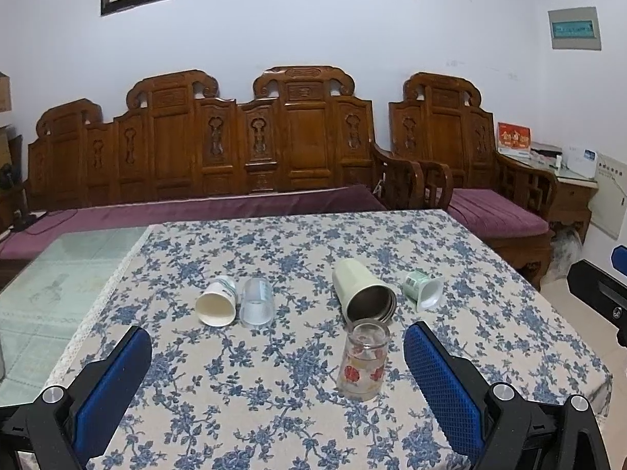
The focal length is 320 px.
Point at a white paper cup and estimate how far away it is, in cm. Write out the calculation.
Pixel: (217, 302)
Edge pixels: (196, 301), (236, 301)
Size in the image = 236 - 196 = 40 px
Actual size ≈ 7.0 cm
Depth = focal length * actual size / size in the image = 320 * 7.0 / 40 = 56.0 cm
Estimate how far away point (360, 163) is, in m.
1.576
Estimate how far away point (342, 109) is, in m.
1.519
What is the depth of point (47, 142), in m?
1.512
